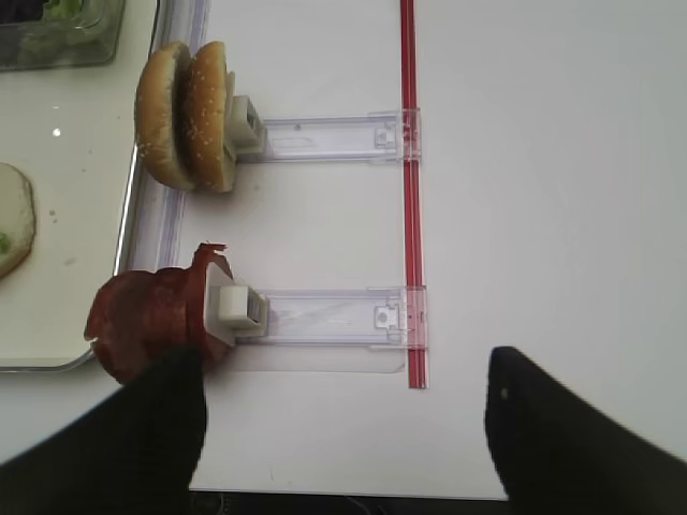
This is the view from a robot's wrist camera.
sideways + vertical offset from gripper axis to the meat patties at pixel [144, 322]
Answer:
left: 106 mm; down: 68 mm
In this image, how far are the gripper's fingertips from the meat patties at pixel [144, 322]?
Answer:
192 mm
